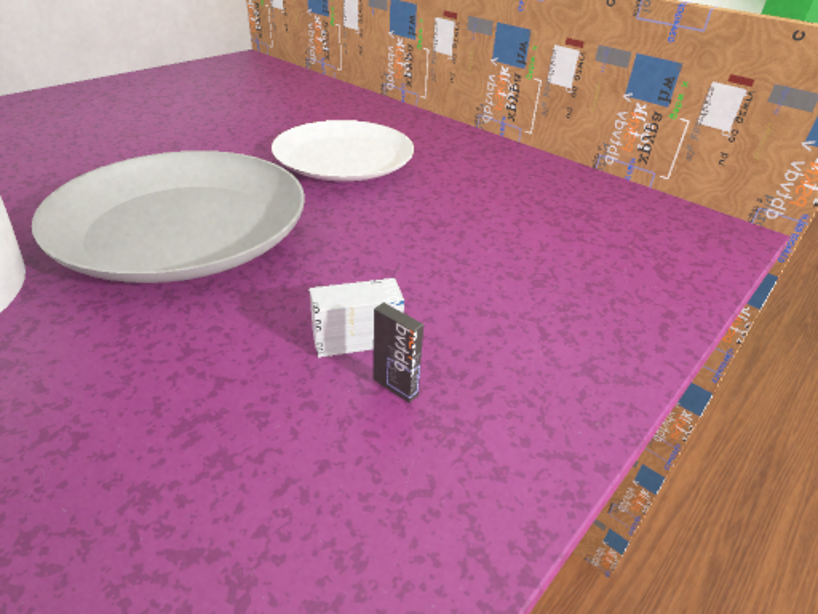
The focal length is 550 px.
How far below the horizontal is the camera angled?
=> 38°
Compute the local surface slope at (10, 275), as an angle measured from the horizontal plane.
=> 85°
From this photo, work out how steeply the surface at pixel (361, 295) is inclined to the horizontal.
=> 0°
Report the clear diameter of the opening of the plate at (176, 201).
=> 25.7 cm
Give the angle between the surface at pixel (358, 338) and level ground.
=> 90°
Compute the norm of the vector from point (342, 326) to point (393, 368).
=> 6.0 cm
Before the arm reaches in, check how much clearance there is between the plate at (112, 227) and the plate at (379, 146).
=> 3.3 cm
